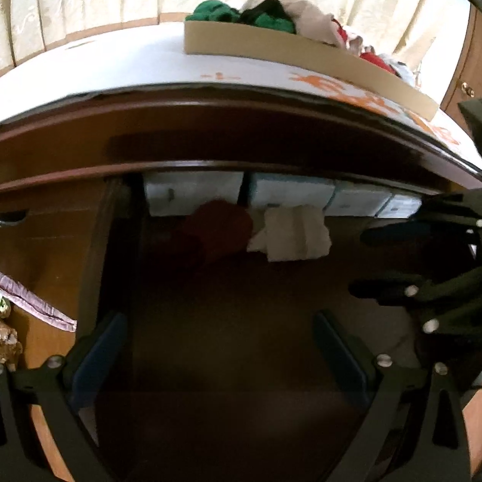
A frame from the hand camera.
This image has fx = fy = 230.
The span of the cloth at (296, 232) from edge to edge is 50 millimetres.
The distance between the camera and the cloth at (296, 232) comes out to 206 millimetres.
